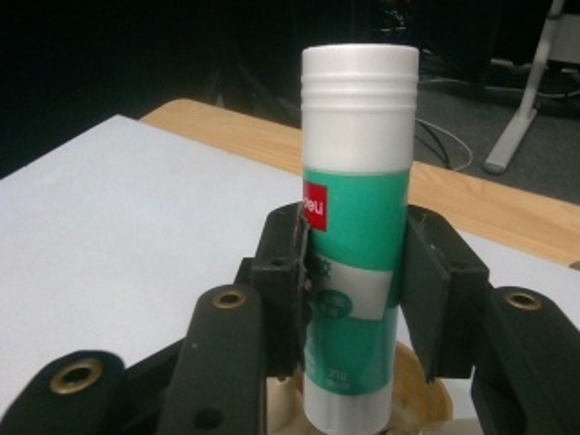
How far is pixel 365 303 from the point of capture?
90mm

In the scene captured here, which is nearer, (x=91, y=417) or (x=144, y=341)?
(x=91, y=417)

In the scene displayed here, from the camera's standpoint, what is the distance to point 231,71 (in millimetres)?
1495

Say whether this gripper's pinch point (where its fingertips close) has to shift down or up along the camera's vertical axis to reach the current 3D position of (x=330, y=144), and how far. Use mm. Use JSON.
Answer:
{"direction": "up", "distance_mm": 22}

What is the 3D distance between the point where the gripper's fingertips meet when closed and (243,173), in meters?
0.295

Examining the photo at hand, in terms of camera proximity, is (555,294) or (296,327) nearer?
(296,327)

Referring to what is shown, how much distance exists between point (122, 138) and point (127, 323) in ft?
0.877

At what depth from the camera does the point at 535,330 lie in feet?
0.193

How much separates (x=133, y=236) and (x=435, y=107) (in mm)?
1570

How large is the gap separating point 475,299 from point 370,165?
0.033 metres

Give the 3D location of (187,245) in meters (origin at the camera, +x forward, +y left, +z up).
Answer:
(0.333, 0.084, -0.023)

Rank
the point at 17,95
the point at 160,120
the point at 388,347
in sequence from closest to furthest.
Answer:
the point at 388,347 < the point at 160,120 < the point at 17,95

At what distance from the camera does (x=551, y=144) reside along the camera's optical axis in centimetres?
137.0

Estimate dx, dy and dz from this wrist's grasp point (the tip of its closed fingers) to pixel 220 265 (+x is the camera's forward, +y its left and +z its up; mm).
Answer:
(200, 69, -31)

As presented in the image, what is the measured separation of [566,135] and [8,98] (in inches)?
66.30

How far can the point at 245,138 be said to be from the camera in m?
0.478

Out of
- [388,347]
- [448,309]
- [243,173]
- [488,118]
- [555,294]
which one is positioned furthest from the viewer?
[488,118]

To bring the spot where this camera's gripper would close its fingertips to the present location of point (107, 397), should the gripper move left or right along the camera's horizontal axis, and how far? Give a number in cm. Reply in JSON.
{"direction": "left", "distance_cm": 4.0}

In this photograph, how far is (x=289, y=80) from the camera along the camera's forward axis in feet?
5.067

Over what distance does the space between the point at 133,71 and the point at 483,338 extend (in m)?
1.170

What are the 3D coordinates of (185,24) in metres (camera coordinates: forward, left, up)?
(1.214, 0.315, 0.588)

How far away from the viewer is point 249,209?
1.168 ft

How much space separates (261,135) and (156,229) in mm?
188

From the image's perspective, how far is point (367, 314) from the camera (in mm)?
90

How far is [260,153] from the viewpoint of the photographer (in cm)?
45.3

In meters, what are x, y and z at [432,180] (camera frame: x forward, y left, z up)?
(0.384, -0.142, 0.037)

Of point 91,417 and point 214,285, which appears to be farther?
point 214,285
